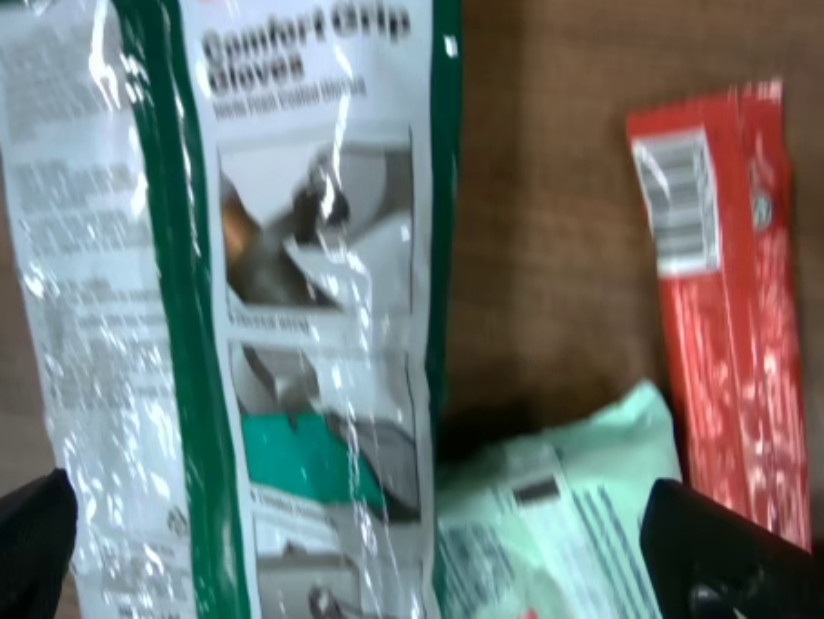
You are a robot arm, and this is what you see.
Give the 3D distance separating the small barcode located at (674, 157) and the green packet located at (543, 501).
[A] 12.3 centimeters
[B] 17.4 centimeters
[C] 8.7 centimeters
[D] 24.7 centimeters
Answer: [C] 8.7 centimeters
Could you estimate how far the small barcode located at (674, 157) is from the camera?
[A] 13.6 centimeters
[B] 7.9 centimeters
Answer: [A] 13.6 centimeters
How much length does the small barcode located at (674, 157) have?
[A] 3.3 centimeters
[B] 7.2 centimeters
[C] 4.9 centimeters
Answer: [A] 3.3 centimeters
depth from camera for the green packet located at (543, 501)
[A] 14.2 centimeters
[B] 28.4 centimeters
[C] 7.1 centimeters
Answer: [A] 14.2 centimeters
